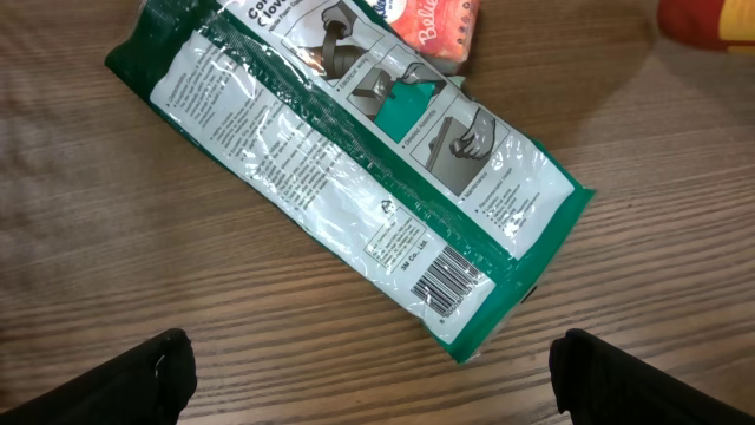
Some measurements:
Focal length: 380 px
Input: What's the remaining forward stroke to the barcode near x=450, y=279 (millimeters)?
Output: Roughly 120 mm.
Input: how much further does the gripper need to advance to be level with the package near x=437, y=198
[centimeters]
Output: About 13.5 cm along the axis.
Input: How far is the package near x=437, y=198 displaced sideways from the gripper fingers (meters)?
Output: Probably 0.035 m right.
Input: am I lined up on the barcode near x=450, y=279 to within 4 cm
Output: no
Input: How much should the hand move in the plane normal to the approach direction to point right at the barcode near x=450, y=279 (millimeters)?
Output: It's 43 mm right and 65 mm down.
